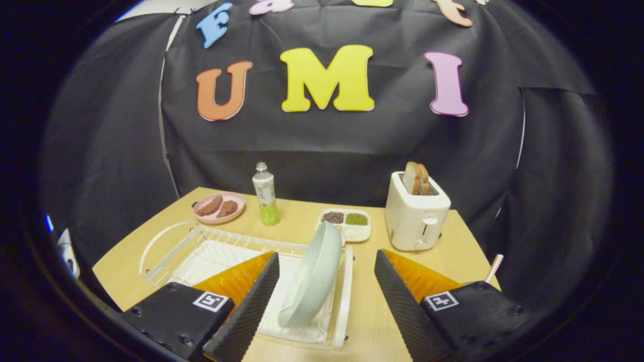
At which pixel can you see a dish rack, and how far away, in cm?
column 205, row 251, 43 cm
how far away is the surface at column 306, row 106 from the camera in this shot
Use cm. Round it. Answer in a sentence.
That's 69 cm.
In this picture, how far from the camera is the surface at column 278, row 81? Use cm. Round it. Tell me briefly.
Roughly 66 cm.
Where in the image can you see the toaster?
column 416, row 212
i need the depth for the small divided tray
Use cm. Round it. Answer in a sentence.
Its depth is about 58 cm.
